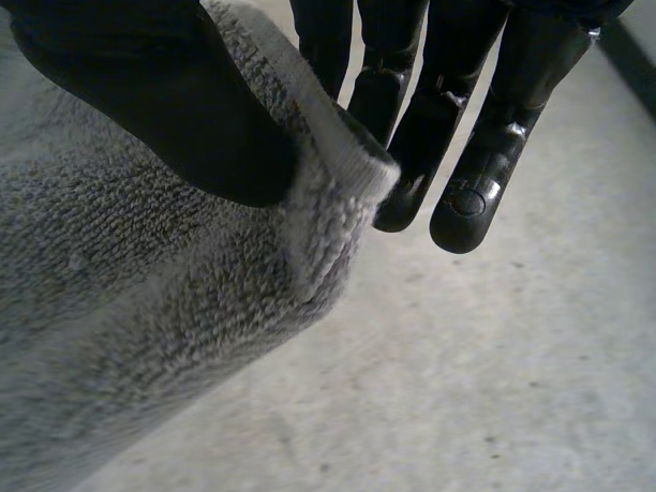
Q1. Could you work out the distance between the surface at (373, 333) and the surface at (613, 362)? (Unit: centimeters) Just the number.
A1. 45.2

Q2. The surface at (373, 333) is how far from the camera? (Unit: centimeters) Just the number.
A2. 62.9

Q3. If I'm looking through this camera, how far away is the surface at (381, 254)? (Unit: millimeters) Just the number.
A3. 681

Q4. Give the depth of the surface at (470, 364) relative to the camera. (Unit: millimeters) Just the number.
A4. 655

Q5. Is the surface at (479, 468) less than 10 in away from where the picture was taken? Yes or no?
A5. No

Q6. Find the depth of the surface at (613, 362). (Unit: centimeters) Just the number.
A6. 73.4

